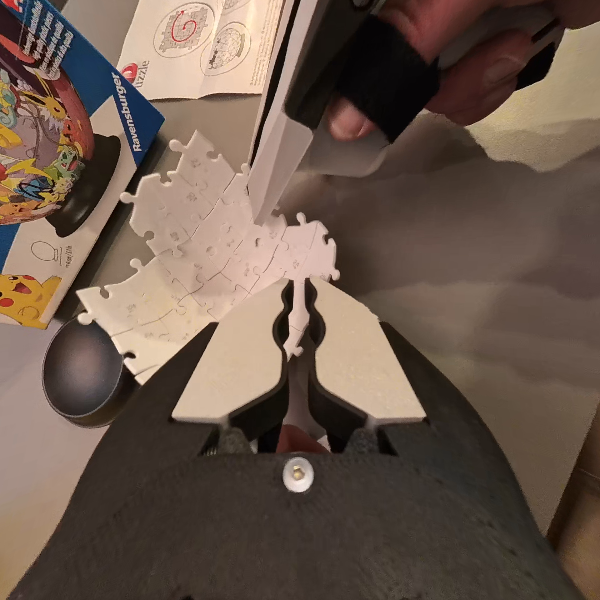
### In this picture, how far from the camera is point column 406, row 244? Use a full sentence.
Seen from the camera, point column 406, row 244 lies at a depth of 15.6 centimeters.

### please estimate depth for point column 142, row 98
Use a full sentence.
Looking through the camera, point column 142, row 98 is about 18.9 centimeters away.

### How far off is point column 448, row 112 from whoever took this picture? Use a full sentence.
From the viewpoint of this photo, point column 448, row 112 is 12.3 centimeters away.

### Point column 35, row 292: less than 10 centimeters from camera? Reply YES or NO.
NO

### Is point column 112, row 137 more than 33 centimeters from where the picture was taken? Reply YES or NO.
NO

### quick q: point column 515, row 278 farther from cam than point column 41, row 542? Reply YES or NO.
NO

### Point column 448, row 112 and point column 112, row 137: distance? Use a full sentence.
The 3D distance between point column 448, row 112 and point column 112, row 137 comes to 21.9 centimeters.

